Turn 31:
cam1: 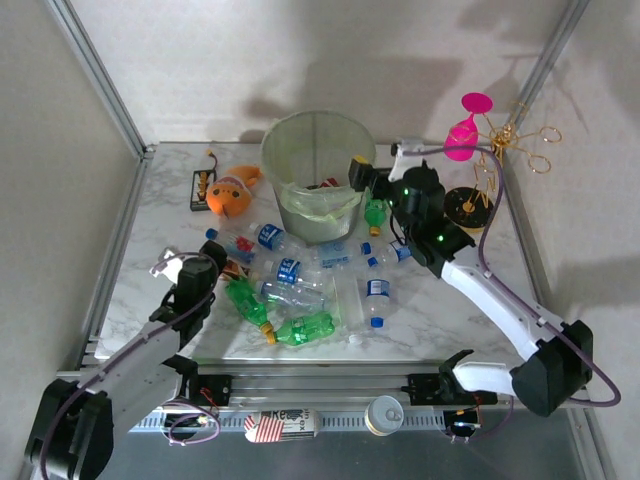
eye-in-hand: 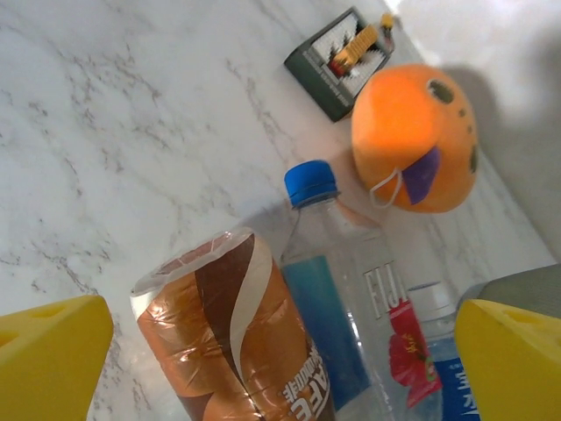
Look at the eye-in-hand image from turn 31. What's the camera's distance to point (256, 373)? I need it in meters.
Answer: It's roughly 0.121 meters from the lens.
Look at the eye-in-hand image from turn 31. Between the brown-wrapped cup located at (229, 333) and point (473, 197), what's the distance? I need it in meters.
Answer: It comes to 0.407 meters.
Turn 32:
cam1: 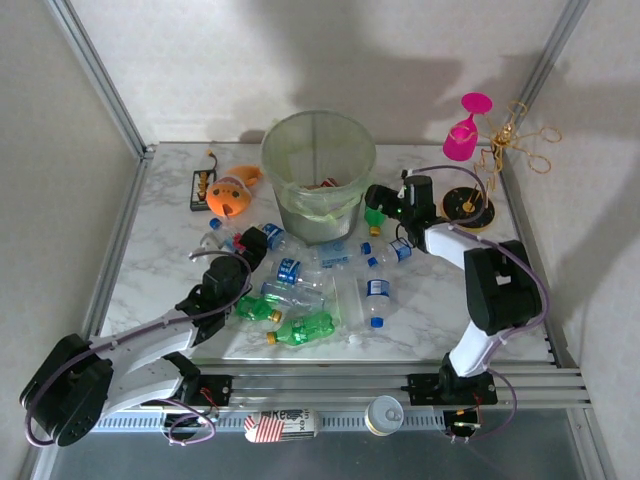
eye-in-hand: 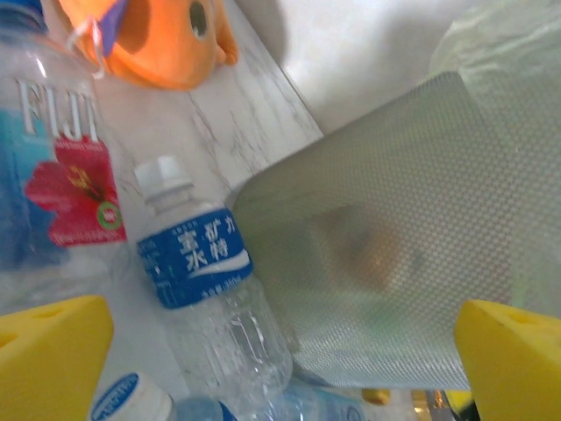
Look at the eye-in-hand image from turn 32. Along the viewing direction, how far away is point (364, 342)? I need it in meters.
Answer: It's about 0.219 meters away.
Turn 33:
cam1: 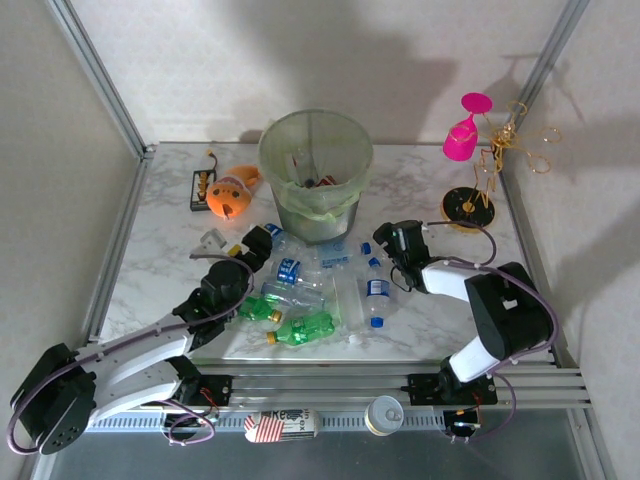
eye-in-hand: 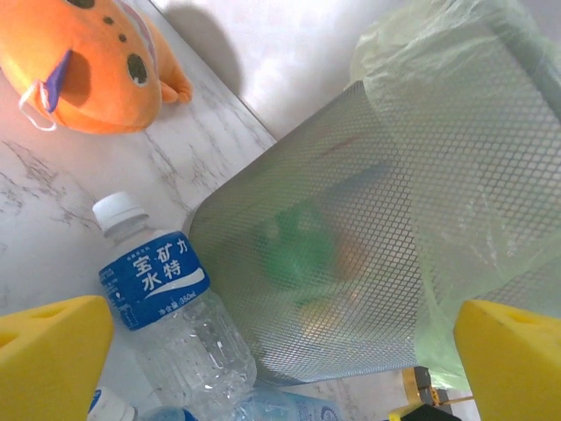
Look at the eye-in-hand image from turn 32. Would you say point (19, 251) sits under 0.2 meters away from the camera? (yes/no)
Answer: yes
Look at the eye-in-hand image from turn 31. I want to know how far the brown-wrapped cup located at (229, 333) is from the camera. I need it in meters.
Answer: The brown-wrapped cup located at (229, 333) sits about 0.120 meters away.
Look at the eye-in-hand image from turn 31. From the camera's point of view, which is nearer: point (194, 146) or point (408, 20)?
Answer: Point (194, 146) is closer.
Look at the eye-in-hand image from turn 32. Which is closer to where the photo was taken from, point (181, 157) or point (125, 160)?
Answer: Point (125, 160) is the nearer one.
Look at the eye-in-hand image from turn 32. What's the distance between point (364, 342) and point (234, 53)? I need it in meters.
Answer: Around 0.305 meters, point to point.
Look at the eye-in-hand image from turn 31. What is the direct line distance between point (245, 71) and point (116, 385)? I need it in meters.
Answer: Best guess: 0.213 meters.
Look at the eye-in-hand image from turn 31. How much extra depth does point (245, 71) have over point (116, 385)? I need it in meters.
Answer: Just about 0.112 meters.
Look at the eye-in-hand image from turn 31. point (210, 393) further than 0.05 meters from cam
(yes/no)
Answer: yes
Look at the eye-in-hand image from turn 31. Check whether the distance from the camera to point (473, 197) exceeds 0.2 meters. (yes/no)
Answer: yes
